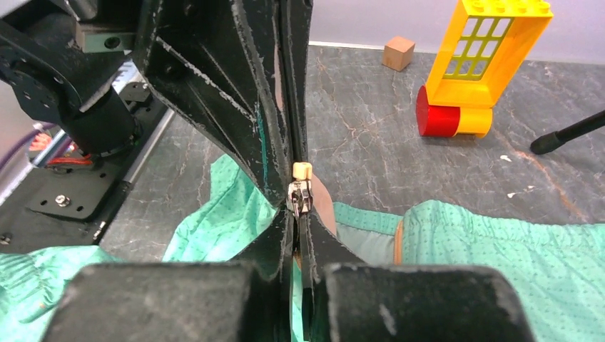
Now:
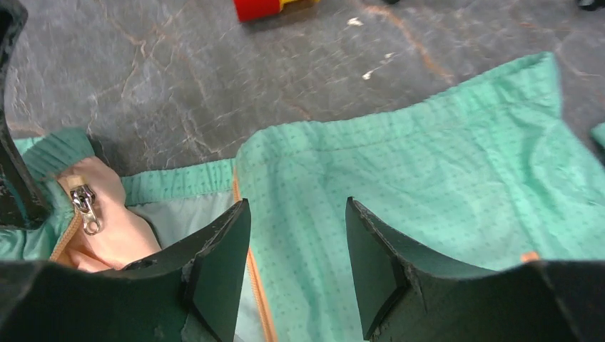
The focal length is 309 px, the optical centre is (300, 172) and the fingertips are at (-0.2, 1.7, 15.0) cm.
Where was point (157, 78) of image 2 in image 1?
[358, 151]
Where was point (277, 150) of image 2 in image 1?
[438, 217]
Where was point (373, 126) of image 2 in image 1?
[514, 227]
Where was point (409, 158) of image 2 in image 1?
[542, 261]
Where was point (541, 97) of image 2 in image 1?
out of view
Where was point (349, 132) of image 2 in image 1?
[492, 226]
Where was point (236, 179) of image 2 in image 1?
[400, 228]
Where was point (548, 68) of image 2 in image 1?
out of view
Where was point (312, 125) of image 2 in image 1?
[465, 211]
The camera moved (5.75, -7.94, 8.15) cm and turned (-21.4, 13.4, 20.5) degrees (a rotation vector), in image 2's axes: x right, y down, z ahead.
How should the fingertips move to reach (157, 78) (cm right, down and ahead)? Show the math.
Same point in image 1: (358, 151)
Lens distortion: small
Without the rotation = (358, 151) rotated by (21.4, -13.4, -20.5) degrees = (254, 21)
Disparity in x = 254 - 157 = 97 px
Pixels from centre = 254 - 300 = -46 px
Depth = (focal length · move right - pixels from centre · move ahead) / disparity = (309 · 5.75 - (-46) · 8.15) / 97 = (1776.75 - (-374.9)) / 97 = 2151.65 / 97 = 22.2 cm
Right of the camera = (x - centre x) · depth / focal length = (157 - 300) · 22.2 / 309 = -10.3 cm
Down from the camera = (y - centre y) · depth / focal length = (78 - 172) · 22.2 / 309 = -6.8 cm
Offset = (right, down, depth) - fingertips = (-10.3, -6.8, 22.2) - (-0.2, 1.7, 15.0) = (-10.1, -8.5, 7.2) cm
Is that point where the fingertips would close? no
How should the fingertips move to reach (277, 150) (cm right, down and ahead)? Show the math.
Same point in image 1: (438, 217)
Lens distortion: small
Without the rotation = (438, 217) rotated by (21.4, -13.4, -20.5) degrees = (349, 65)
Disparity in y = 65 - 150 = -85 px
Pixels from centre = 65 - 172 = -107 px
Depth = (focal length · move down - pixels from centre · move ahead) / disparity = (309 · (-7.94) - (-107) · 8.15) / (-85) = (-2453.46 - (-872.05)) / (-85) = -1581.41 / (-85) = 18.6 cm
Right of the camera = (x - centre x) · depth / focal length = (277 - 300) · 18.6 / 309 = -1.4 cm
Down from the camera = (y - centre y) · depth / focal length = (150 - 172) · 18.6 / 309 = -1.3 cm
Offset = (right, down, depth) - fingertips = (-1.4, -1.3, 18.6) - (-0.2, 1.7, 15.0) = (-1.2, -3.0, 3.6) cm
Is that point where the fingertips would close? no
